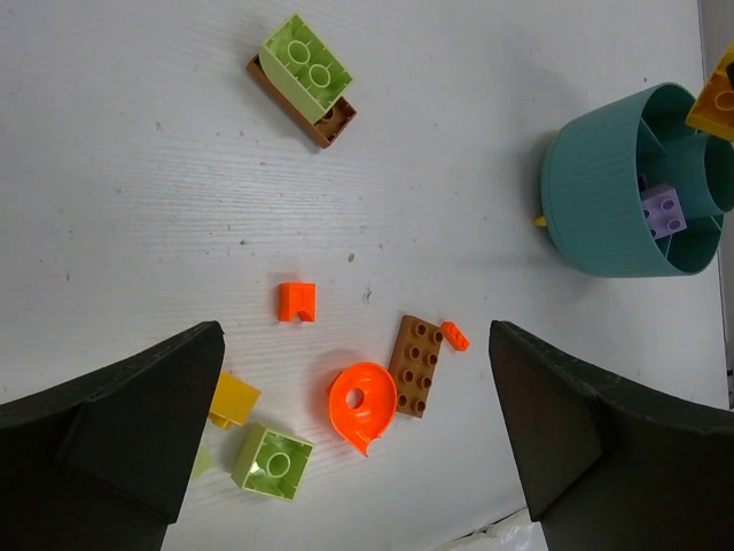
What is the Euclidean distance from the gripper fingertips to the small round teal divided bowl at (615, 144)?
27.2cm
